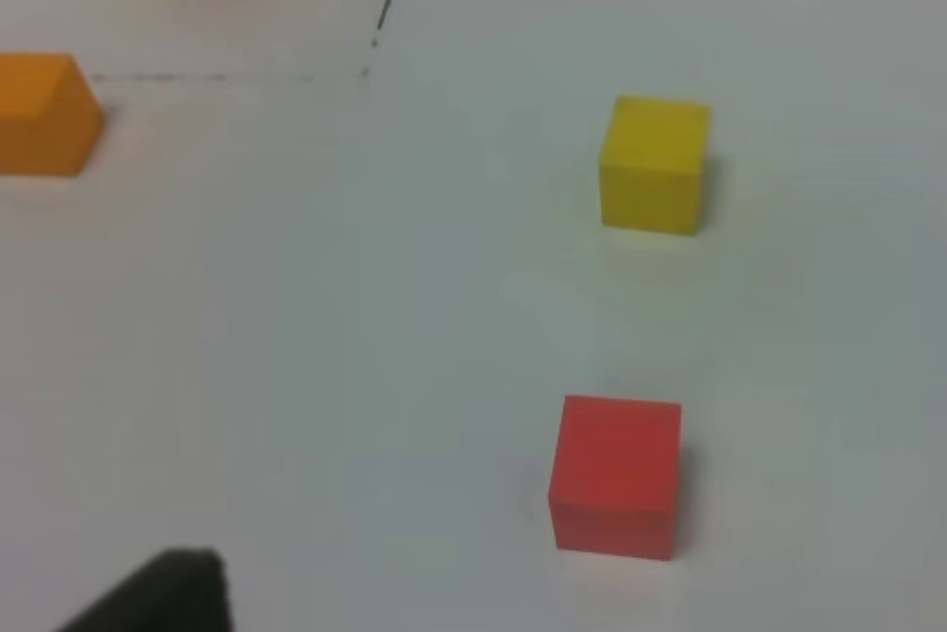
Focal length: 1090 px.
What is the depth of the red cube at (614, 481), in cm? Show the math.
True size ≈ 5.2 cm
Opposite edges: (609, 553), (620, 401)
Size in the image = √((620 - 609)² + (553 - 401)²) = 152 px
Depth = focal length · true size / size in the image = 1090 · 5.2 / 152 = 37.3 cm
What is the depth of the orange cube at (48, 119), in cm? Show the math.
True size ≈ 5.3 cm
Opposite edges: (48, 55), (48, 174)
Size in the image = 174 - 55 = 119 px
Depth = focal length · true size / size in the image = 1090 · 5.3 / 119 = 48.5 cm
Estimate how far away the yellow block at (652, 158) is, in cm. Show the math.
True size ≈ 5.4 cm
Opposite edges: (645, 228), (659, 100)
Size in the image = √((659 - 645)² + (228 - 100)²) = 129 px
Depth = focal length · true size / size in the image = 1090 · 5.4 / 129 = 45.6 cm
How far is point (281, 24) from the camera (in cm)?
57.2
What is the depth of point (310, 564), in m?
0.380
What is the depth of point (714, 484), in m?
0.391
